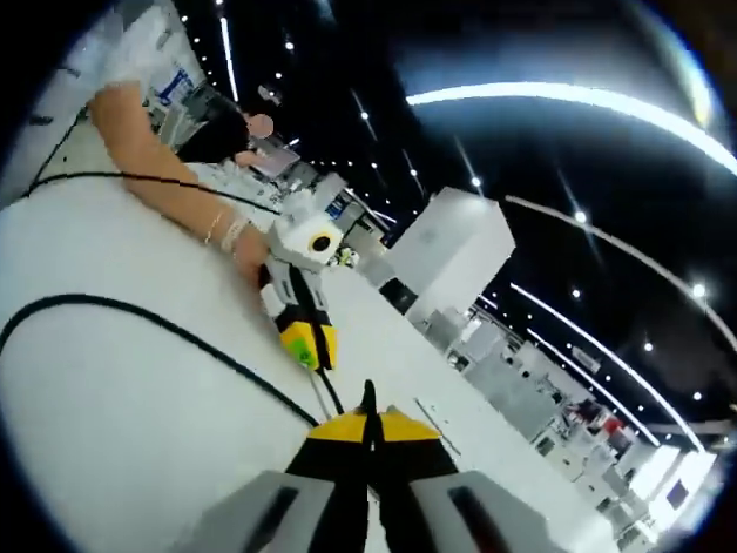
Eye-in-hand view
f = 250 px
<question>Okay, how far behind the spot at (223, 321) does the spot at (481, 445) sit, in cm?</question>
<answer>about 14.1 centimetres</answer>
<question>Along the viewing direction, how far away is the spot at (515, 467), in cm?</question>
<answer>about 32.1 centimetres</answer>
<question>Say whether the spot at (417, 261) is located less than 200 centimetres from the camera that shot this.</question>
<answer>nope</answer>
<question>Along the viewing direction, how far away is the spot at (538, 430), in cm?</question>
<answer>about 61.7 centimetres</answer>
